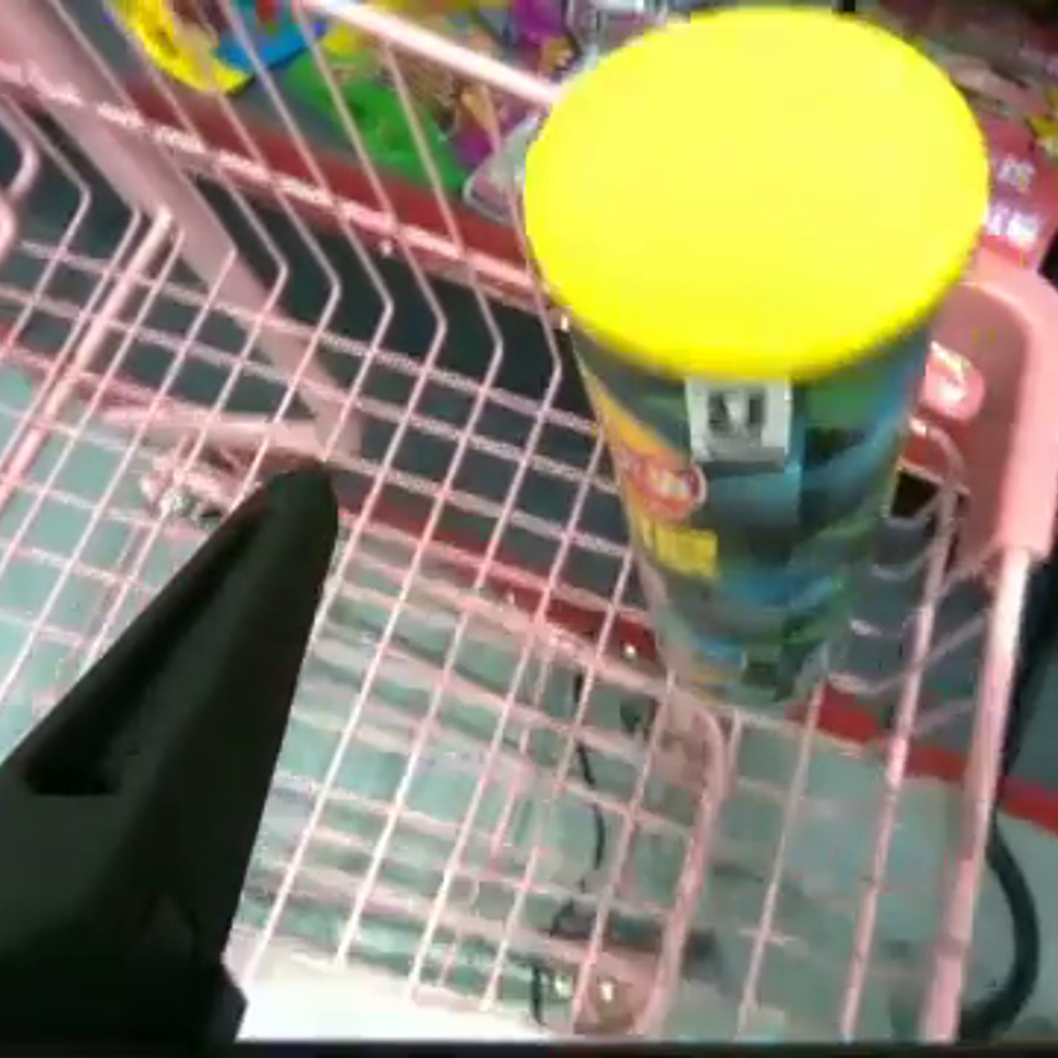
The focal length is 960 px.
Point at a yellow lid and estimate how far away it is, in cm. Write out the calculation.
Pixel: (756, 163)
Edge pixels: (524, 193), (985, 193)
Apparent size = 985 - 524 = 461 px
Physical size ≈ 6.9 cm
Depth = focal length · physical size / apparent size = 960 · 6.9 / 461 = 14.4 cm
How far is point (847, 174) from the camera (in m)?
0.142
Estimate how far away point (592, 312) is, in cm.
13.9
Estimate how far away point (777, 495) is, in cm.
17.3
